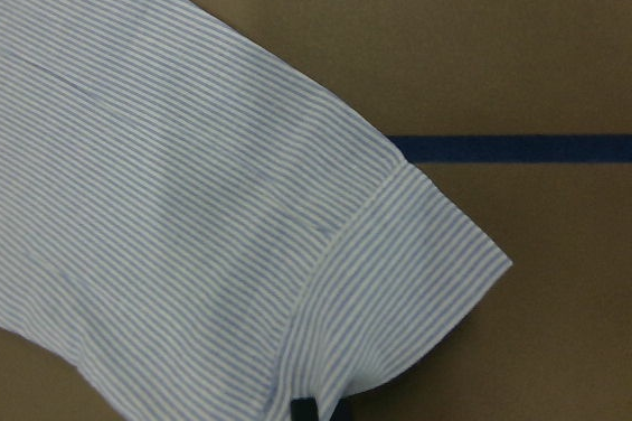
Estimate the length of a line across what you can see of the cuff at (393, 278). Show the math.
Real span ≈ 8.9 cm
Edge pixels: (274, 398), (461, 211)
Span in pixels = √((461 − 274)² + (398 − 211)²) = 264 px
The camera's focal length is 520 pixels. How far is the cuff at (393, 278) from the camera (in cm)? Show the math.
Depth = focal length × real span / span in pixels = 520 × 8.9 / 264 = 17.5 cm
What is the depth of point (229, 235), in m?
0.195
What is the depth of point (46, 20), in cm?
21.5
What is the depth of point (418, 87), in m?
0.191
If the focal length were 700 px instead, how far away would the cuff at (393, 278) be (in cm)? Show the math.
Depth = focal length × real span / span in pixels = 700 × 8.9 / 264 = 23.6 cm
